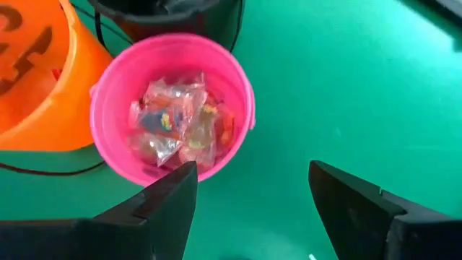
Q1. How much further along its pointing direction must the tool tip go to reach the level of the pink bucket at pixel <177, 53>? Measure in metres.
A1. 0.158m

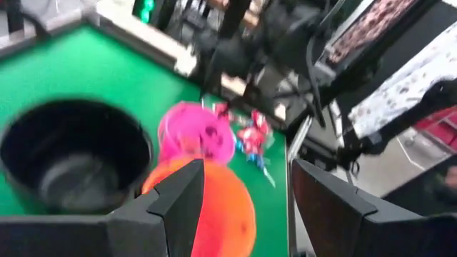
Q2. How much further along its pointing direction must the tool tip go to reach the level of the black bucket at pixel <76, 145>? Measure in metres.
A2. 0.266m

